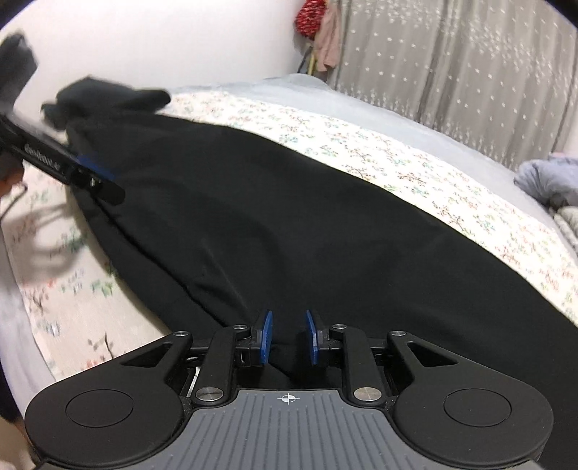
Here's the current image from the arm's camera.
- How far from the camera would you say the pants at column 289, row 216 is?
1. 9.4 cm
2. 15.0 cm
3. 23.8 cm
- 3
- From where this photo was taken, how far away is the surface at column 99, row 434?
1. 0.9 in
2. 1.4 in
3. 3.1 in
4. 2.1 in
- 2
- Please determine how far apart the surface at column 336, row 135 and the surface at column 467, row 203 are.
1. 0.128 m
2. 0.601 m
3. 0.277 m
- 3
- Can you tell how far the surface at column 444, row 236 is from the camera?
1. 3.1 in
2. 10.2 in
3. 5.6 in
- 2
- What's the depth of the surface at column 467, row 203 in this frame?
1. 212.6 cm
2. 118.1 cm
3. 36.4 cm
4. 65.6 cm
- 3
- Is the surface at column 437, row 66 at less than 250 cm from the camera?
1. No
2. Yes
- 2
